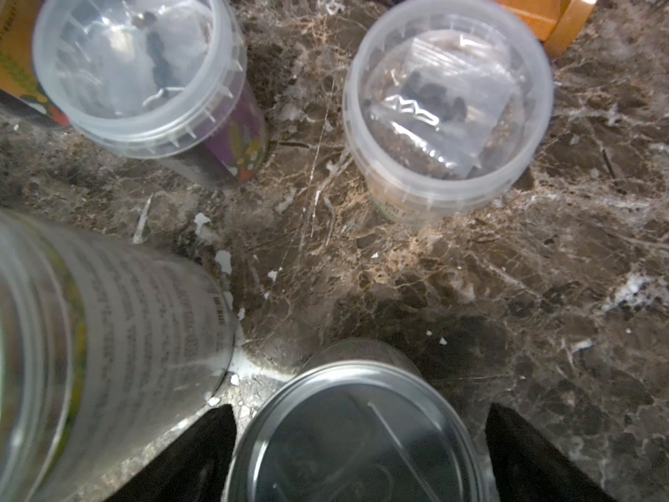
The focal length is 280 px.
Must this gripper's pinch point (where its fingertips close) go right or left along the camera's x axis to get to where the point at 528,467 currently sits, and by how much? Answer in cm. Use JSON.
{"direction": "right", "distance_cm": 4.1}

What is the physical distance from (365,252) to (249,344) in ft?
0.248

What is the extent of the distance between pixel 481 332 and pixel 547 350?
0.034m

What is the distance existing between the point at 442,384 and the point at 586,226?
0.110 m

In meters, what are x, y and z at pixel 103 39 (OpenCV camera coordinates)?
(-0.082, -0.070, 0.109)

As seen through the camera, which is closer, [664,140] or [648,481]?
[648,481]

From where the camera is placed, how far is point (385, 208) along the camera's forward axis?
139 millimetres

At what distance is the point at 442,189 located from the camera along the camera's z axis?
0.084 meters

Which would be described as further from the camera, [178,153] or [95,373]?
[178,153]

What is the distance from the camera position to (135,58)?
0.109 meters

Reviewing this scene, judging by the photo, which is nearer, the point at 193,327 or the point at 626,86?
the point at 193,327

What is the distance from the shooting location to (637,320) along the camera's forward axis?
130mm

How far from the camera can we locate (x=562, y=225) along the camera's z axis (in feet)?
0.462

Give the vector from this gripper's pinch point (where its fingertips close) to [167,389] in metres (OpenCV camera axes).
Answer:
(-0.069, -0.005, 0.013)

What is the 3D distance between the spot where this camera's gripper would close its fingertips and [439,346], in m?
0.065

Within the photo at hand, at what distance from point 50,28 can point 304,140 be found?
0.099 m

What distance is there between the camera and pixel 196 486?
0.080 m

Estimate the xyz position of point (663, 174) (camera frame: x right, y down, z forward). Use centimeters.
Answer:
(17.8, -3.9, 13.9)

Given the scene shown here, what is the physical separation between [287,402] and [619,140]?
0.678ft

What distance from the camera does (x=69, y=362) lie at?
2.69 inches

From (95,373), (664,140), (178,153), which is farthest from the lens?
(664,140)

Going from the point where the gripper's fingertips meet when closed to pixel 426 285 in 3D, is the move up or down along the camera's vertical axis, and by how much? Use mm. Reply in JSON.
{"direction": "up", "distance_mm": 35}

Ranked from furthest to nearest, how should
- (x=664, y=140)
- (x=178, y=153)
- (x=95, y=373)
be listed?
(x=664, y=140) > (x=178, y=153) > (x=95, y=373)

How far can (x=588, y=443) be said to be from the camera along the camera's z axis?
0.125 metres

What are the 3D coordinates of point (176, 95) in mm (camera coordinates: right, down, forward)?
(-55, -51, 105)

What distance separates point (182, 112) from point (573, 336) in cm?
19.4

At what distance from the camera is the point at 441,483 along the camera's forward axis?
7.7cm
